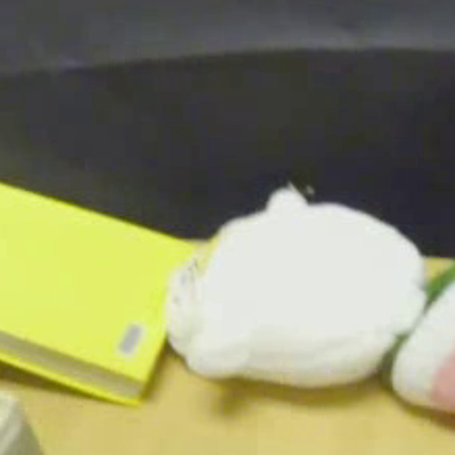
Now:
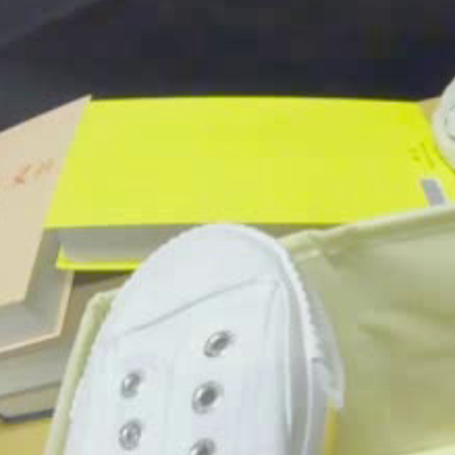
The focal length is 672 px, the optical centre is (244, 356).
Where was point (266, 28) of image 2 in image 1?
[144, 134]
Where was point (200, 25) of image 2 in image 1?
[93, 118]
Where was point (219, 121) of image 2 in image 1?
[17, 218]
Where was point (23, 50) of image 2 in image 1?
out of view
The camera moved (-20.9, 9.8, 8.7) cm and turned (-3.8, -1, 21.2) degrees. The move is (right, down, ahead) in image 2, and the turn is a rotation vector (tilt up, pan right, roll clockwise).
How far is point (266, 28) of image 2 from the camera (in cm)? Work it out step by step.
Same point in image 1: (144, 134)
Lens distortion: too large to triangulate
Estimated depth ≈ 55.4 cm
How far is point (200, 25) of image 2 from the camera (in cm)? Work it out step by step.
Same point in image 1: (93, 118)
Lens distortion: too large to triangulate
Estimated depth ≈ 55.5 cm
